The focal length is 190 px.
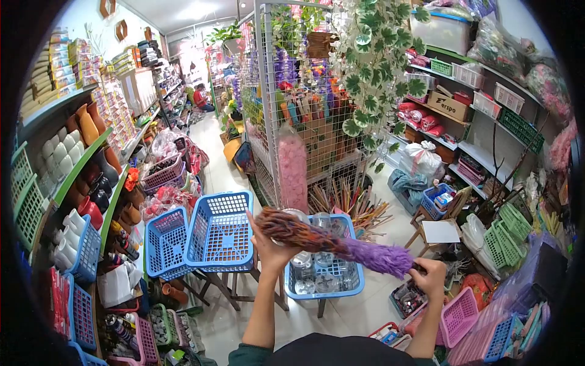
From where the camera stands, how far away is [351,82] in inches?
23.45

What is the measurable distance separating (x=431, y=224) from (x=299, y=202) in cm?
106.1

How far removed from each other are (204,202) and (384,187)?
1.95 m

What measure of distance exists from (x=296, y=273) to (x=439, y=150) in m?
2.07

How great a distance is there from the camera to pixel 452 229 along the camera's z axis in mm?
1099

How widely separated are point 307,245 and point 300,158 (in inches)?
26.32

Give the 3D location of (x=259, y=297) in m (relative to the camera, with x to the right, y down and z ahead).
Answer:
(-0.082, 0.258, 0.350)

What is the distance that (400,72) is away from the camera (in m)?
0.46

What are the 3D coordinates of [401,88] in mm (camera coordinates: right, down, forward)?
(404, -358, 571)

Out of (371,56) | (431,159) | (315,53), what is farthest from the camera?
(431,159)

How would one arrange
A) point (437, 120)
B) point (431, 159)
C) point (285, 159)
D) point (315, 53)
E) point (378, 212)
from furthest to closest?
point (437, 120) → point (431, 159) → point (378, 212) → point (285, 159) → point (315, 53)

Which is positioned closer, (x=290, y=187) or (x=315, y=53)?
(x=315, y=53)

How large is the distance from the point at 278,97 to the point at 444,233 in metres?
1.53

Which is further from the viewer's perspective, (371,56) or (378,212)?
(378,212)

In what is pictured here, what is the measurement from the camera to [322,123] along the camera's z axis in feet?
3.48

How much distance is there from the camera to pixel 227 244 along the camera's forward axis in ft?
2.72

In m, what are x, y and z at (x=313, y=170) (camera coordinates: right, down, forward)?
(0.110, -0.071, 1.241)

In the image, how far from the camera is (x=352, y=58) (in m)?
0.53

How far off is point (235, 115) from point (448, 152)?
2642 millimetres

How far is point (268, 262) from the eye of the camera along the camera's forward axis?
36.6 cm

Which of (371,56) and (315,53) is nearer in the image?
(371,56)

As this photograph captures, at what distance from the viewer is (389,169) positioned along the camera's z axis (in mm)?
2225

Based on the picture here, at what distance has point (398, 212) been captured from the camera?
172.7 centimetres
